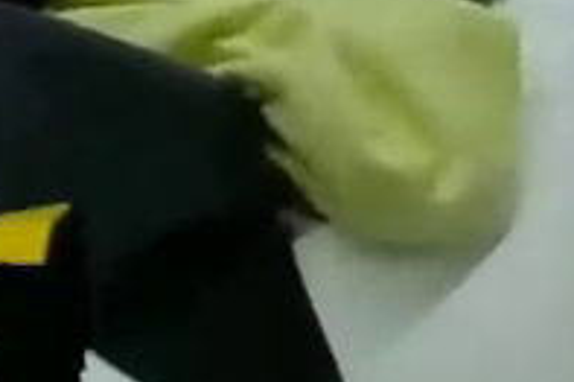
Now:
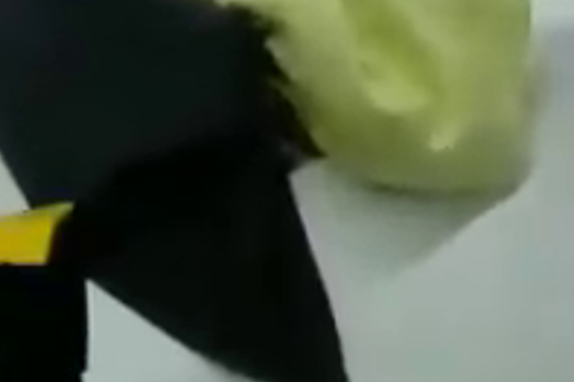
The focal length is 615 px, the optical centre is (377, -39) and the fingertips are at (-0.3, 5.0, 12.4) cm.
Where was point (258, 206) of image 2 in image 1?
[261, 277]
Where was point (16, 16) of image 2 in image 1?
[5, 91]
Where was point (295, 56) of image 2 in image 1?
[293, 122]
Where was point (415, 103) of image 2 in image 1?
[417, 158]
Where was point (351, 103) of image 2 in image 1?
[352, 164]
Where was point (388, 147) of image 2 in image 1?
[390, 204]
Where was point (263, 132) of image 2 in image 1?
[262, 203]
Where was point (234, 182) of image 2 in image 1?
[236, 254]
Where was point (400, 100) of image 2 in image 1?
[402, 156]
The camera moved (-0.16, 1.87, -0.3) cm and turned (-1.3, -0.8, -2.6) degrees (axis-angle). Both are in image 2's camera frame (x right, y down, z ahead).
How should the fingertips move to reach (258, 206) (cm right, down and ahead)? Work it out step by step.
Match in image 1: (261, 277)
Lens distortion: too large to triangulate
Depth: about 19.6 cm
Right of the camera: about -4.1 cm
Down from the camera: about 8.4 cm
Offset = (right, down, depth) - fingertips = (-4.1, 8.4, 19.6) - (-0.3, 5.0, 12.4) = (-3.8, 3.4, 7.2) cm
If I closed now, would that point be between the fingertips? no
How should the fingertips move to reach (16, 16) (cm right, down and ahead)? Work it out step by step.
Match in image 1: (5, 91)
Lens distortion: too large to triangulate
Depth: about 23.1 cm
Right of the camera: about -15.6 cm
Down from the camera: about 2.3 cm
Offset = (right, down, depth) - fingertips = (-15.6, 2.3, 23.1) - (-0.3, 5.0, 12.4) = (-15.3, -2.7, 10.7) cm
If I closed now, would that point be between the fingertips? no
